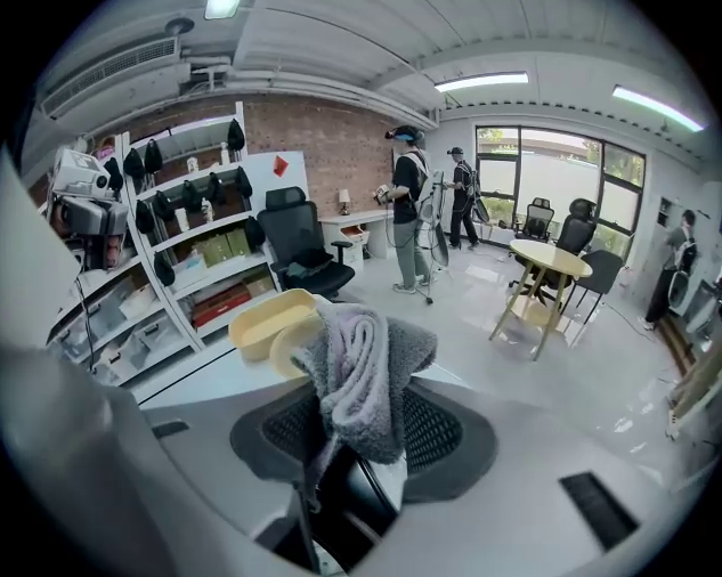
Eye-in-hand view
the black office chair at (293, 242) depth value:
1462 mm
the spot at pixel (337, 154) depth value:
2268 mm
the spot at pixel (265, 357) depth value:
269 mm
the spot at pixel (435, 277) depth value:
2193 mm
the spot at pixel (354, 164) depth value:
2517 mm
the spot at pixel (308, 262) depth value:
1483 mm
